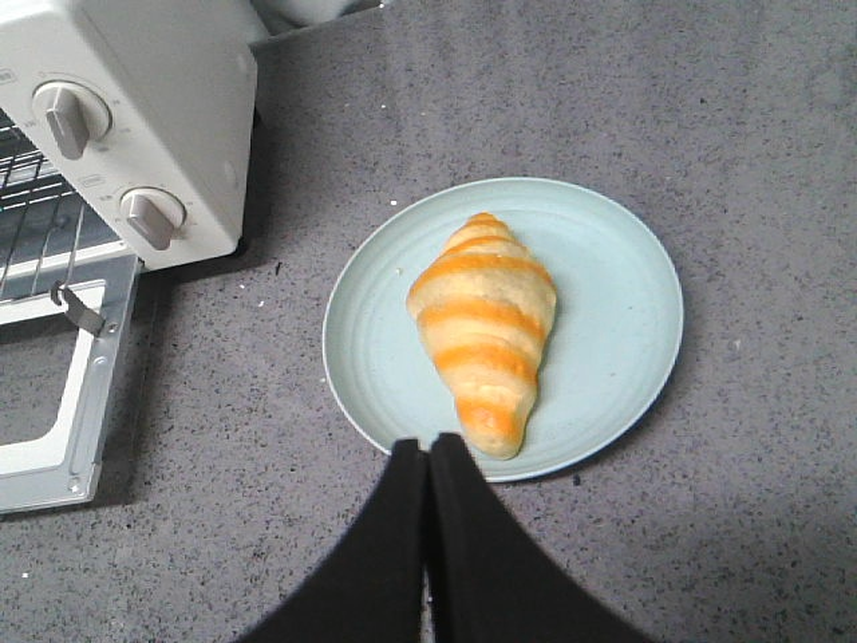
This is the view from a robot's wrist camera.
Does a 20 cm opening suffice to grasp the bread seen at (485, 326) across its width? yes
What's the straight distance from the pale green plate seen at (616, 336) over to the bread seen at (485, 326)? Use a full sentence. distance from the pale green plate seen at (616, 336) to the bread seen at (485, 326) is roughly 7.9 cm
